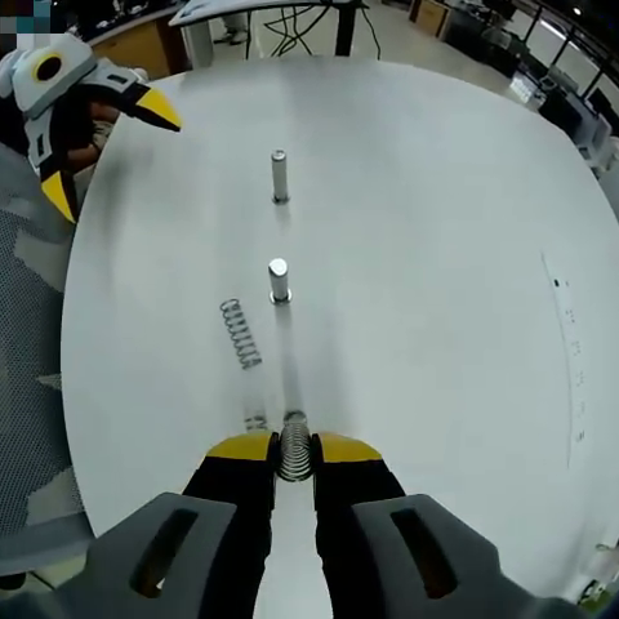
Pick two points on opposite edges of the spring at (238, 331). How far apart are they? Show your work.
Physical size ≈ 5.7 cm
Edges: (226, 300), (252, 366)
Apparent size = √((252 − 226)² + (366 − 300)²) = 71 px
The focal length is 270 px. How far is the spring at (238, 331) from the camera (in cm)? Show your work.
Depth = focal length × physical size / apparent size = 270 × 5.7 / 71 = 21.7 cm
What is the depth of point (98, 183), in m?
0.26
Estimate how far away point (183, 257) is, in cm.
22.9
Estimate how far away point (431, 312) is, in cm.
21.6
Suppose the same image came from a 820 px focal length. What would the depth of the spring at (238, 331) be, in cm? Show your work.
Depth = focal length × physical size / apparent size = 820 × 5.7 / 71 = 65.8 cm
